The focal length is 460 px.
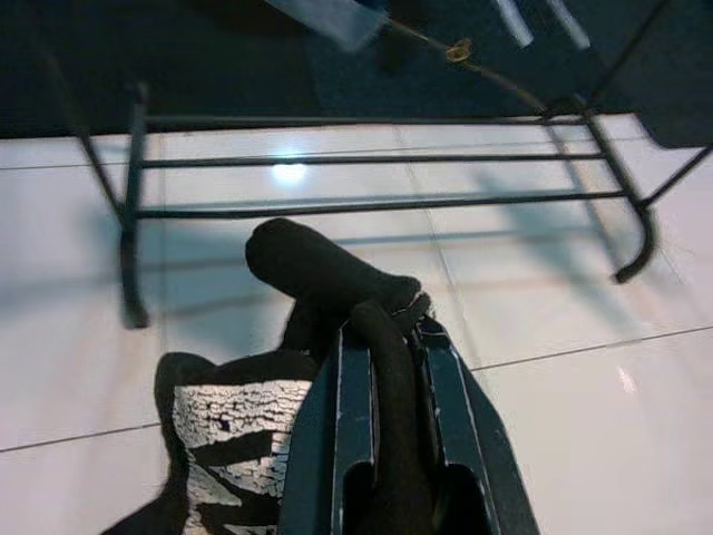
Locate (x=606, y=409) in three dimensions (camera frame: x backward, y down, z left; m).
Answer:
(-0.841, 0.276, -0.468)

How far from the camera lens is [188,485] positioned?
0.387 feet

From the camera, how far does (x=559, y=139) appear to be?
1.13 m

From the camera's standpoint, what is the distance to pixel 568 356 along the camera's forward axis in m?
0.88

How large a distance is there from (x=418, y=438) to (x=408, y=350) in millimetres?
18

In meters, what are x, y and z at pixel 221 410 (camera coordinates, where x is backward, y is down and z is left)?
(-0.107, 0.035, 0.033)

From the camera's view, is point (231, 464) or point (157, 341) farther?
point (157, 341)

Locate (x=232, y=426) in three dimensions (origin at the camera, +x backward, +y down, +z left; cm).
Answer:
(-10.4, 3.8, 3.0)

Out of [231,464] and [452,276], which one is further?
[452,276]

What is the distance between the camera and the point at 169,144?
935 mm

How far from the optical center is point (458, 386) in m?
0.08

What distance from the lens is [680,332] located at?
0.96 metres

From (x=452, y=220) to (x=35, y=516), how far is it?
0.86 metres

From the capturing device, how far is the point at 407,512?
0.217 ft

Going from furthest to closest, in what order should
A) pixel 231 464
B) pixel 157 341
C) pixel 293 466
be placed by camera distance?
pixel 157 341, pixel 231 464, pixel 293 466

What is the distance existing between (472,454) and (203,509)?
0.276ft

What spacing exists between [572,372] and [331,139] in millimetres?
697

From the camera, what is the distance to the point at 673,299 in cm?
99.4

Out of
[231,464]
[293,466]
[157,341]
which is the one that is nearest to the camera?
[293,466]

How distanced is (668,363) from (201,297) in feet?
3.08

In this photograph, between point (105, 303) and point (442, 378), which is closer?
point (442, 378)

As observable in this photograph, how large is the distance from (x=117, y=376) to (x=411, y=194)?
2.148 ft

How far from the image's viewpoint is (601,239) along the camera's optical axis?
102.9 cm
